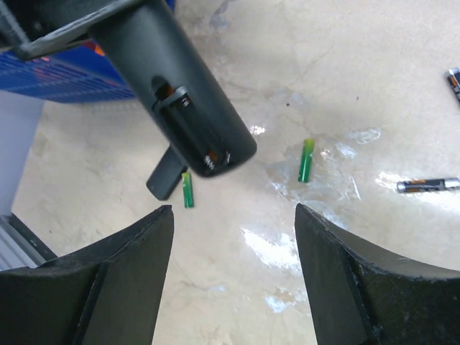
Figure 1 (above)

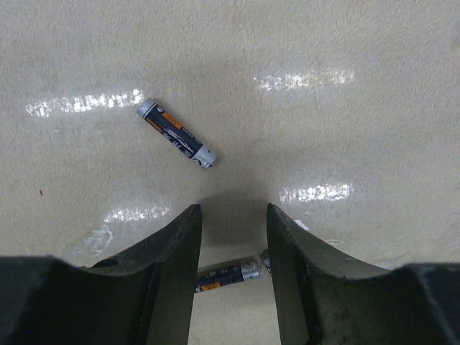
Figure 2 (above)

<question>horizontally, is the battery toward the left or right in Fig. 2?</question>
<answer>left</answer>
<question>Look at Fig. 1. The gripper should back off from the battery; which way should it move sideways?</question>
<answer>left</answer>
